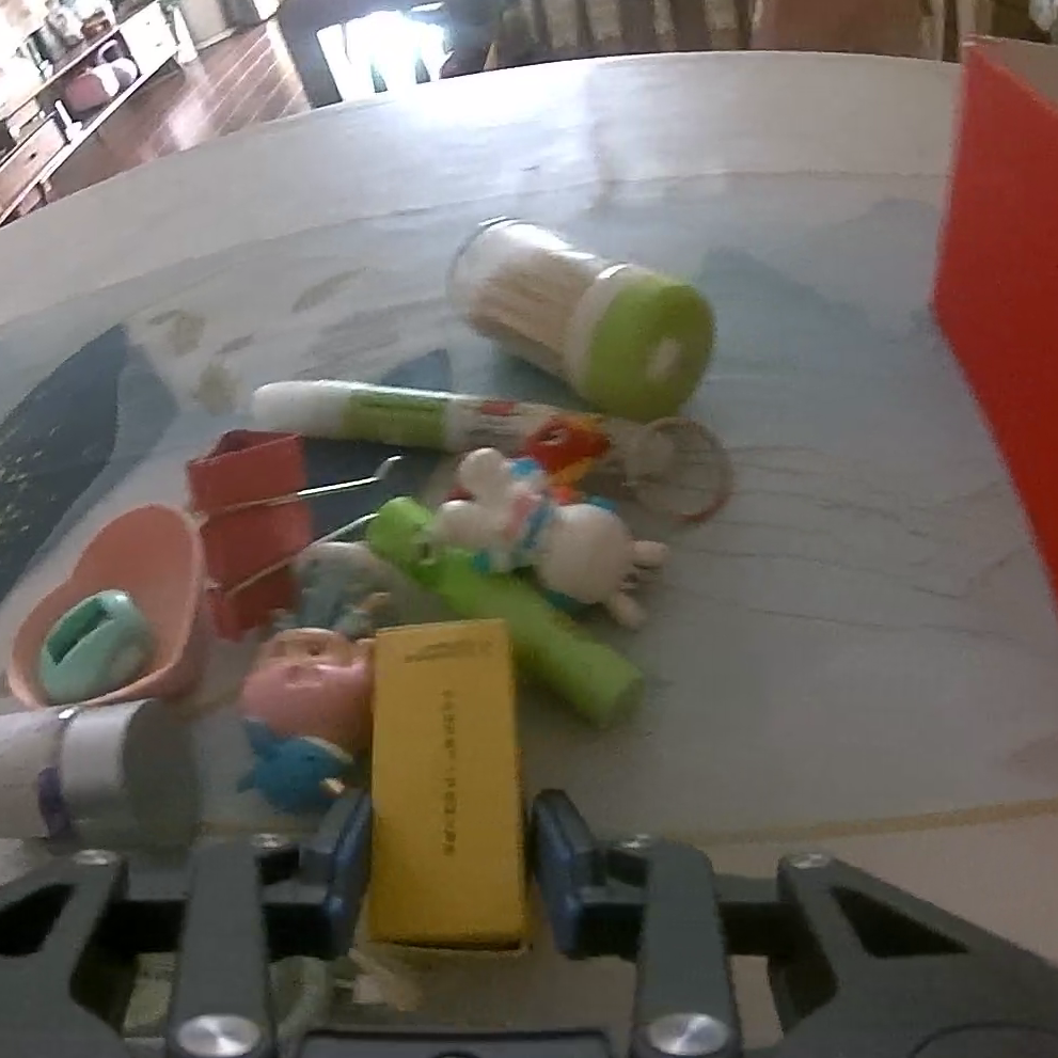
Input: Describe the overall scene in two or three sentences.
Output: A gripper with dark jaws reaches over a light tabletop covered with small, colourful objects, including a clear container of thin wooden sticks, a bright green cylinder and several little figures. A large red surface stands along the right side. A room with a wooden floor and shelves is visible in the background.
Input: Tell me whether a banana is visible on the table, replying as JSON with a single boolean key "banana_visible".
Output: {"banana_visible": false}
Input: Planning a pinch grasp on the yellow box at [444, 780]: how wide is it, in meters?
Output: 0.025 meters or so.
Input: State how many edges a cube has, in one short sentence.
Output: A cube has twelve edges.
